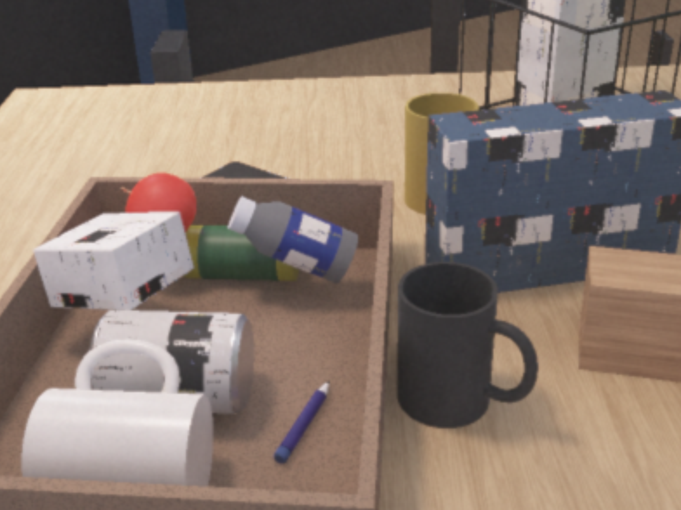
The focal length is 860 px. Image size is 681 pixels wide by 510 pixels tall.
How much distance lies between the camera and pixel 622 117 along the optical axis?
2.384 ft

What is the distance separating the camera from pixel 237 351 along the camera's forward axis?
612 mm

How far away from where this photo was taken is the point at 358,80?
1.261m

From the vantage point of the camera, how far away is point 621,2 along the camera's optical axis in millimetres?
1020

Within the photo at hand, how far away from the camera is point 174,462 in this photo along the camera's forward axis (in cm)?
53.0

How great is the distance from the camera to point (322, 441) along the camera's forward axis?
0.625 meters

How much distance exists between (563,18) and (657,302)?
1.534ft

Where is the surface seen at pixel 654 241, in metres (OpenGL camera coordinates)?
(0.286, 0.012, -0.789)

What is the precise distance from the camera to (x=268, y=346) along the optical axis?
2.365ft

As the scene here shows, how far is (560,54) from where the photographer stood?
3.328 feet

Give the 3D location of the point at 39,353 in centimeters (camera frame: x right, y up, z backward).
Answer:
(-25.3, -8.2, -71.5)

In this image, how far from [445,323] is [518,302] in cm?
20.3

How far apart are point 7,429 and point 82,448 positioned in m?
0.140

